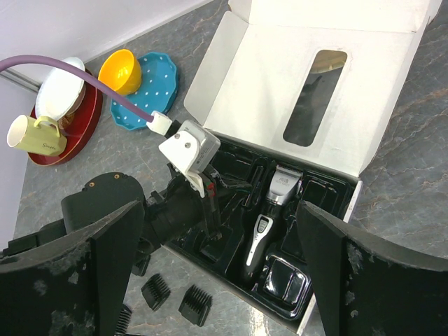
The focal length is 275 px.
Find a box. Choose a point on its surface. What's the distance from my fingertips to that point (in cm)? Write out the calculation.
Where the fingertips would meet: at (219, 207), depth ≈ 14.9 cm
Box: at (280, 77), depth ≈ 42.7 cm
Ahead = object depth - fingertip depth = 42.7 - 14.9 = 27.8 cm
Right of the fingertips ≈ 9.2 cm
Down from the fingertips ≈ -16.3 cm
Distance = √(ahead² + right² + down²) = √(27.8² + 9.2² + (-16.3)²) = 33.5 cm
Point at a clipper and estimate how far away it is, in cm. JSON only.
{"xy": [270, 217], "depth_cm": 39.0}
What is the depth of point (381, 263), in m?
0.071
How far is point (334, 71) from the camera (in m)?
0.391
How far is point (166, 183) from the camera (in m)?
0.555
